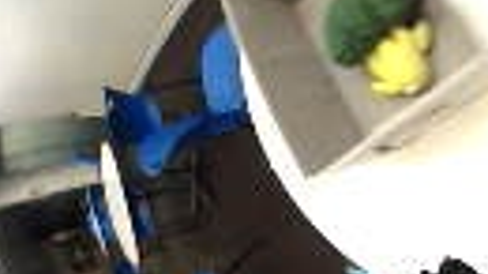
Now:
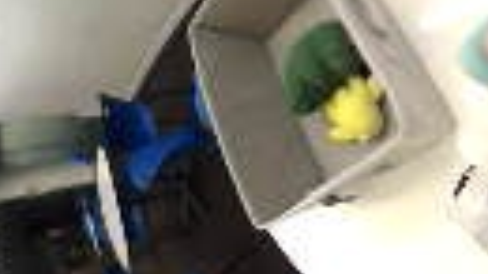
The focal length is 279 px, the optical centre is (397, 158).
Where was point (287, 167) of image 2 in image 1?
[331, 118]
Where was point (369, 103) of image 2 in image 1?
[416, 54]
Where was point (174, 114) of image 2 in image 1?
[178, 106]
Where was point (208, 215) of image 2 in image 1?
[217, 207]
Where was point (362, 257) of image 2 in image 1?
[404, 219]
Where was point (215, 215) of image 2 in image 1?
[225, 207]
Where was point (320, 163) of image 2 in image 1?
[359, 123]
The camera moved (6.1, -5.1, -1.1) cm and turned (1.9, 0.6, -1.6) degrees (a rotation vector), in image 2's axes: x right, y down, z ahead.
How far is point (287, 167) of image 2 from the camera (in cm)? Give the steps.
Same point in image 1: (331, 118)
Lens distortion: small
Without the rotation = (331, 118) rotated by (-1.9, -0.6, 1.6) degrees = (329, 125)
Parallax in x = 329 − 287 = 42 px
Pixels from centre = 329 − 397 = -68 px
Depth = (focal length × move right − pixels from centre × move ahead) / parallax = (279 × 6.1 − (-68) × (-1.1)) / 42 = (1701.9 − 74.8) / 42 = 1627.1 / 42 = 38.7 cm
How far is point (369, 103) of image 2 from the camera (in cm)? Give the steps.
Same point in image 1: (416, 54)
Lens distortion: small
Without the rotation = (416, 54) rotated by (-1.9, -0.6, 1.6) degrees = (416, 65)
Parallax in x = 416 − 369 = 47 px
Pixels from centre = 416 − 397 = 19 px
Depth = (focal length × move right − pixels from centre × move ahead) / parallax = (279 × 6.1 − 19 × (-1.1)) / 47 = (1701.9 − (-20.9)) / 47 = 1722.8 / 47 = 36.7 cm
